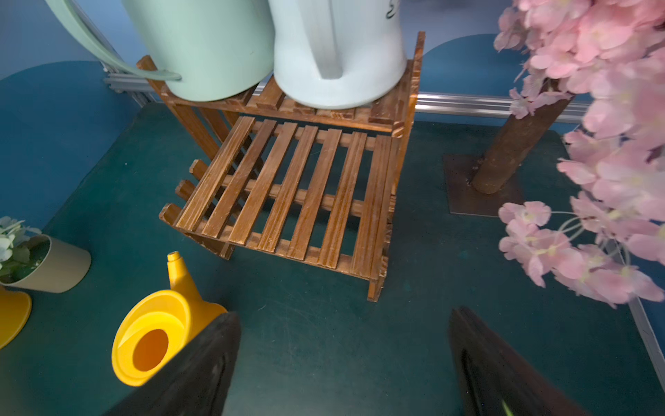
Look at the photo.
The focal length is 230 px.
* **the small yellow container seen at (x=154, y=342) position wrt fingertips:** 23.5 cm to the left; 20.2 cm down; 12.7 cm forward.
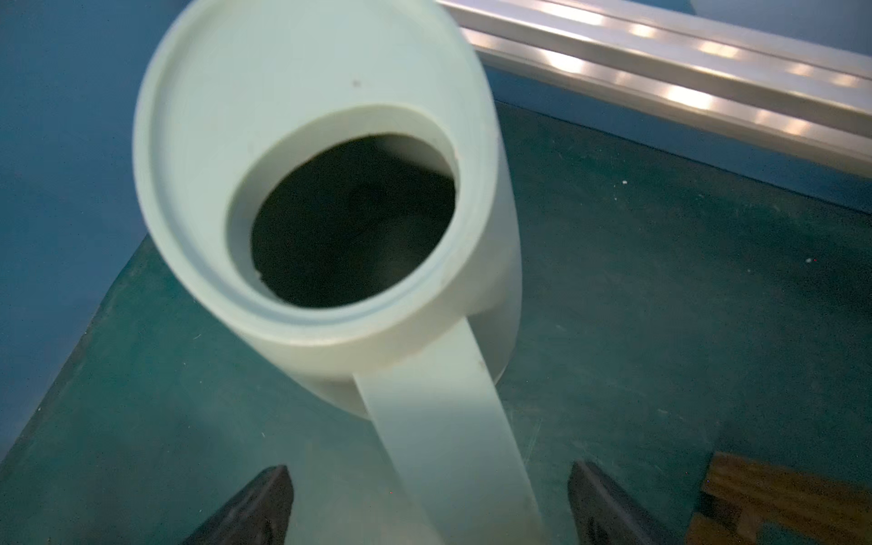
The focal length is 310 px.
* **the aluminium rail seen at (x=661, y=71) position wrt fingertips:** 13.5 cm to the right; 11.3 cm up; 15.0 cm forward.
